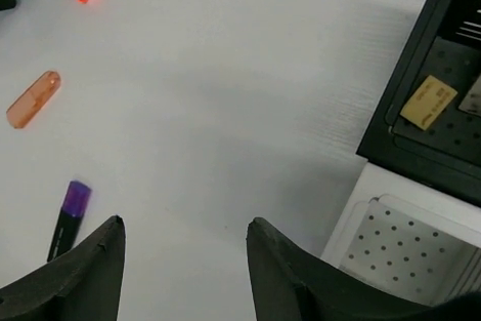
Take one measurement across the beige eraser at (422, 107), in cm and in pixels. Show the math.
Actual size: about 3.3 cm
Opposite edges: (410, 122), (444, 83)
Size in pixels = sqrt((444 - 410)^2 + (122 - 83)^2) = 52 px
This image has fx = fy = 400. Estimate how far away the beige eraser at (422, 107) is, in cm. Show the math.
Distance from the camera = focal length * actual size / size in pixels = 400 * 3.3 / 52 = 25.4 cm
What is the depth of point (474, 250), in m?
0.276
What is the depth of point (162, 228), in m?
0.409
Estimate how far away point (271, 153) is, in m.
0.358
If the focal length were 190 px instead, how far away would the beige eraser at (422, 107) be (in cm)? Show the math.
Distance from the camera = focal length * actual size / size in pixels = 190 * 3.3 / 52 = 12.1 cm
